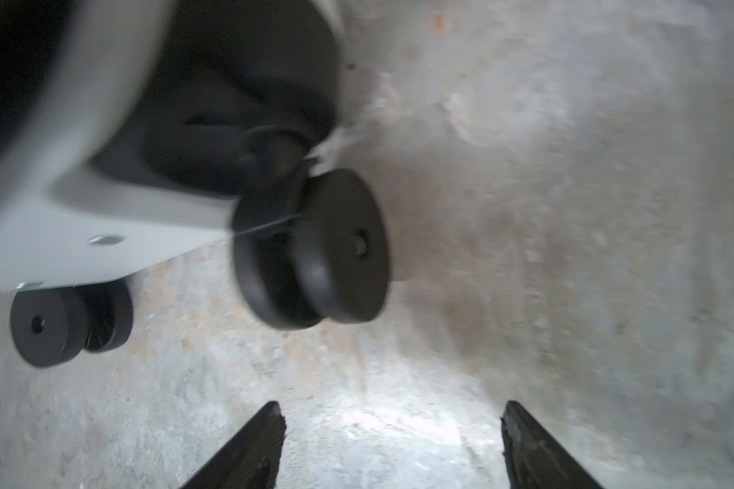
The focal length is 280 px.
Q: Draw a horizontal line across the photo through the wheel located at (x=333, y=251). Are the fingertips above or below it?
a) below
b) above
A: a
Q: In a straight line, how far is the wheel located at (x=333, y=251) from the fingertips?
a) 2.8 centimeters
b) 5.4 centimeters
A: b
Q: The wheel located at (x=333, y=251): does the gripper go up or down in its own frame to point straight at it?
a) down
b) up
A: b
